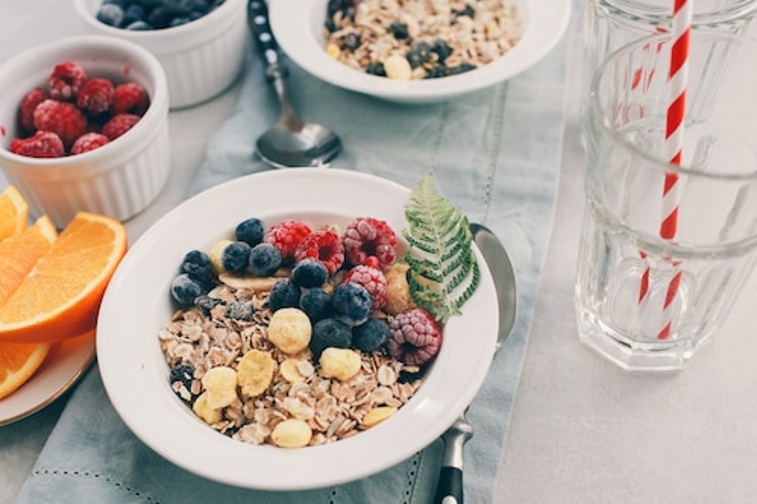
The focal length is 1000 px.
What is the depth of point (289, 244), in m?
0.44
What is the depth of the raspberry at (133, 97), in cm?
51.4
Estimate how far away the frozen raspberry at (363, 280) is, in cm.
40.8
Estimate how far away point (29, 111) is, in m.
0.51
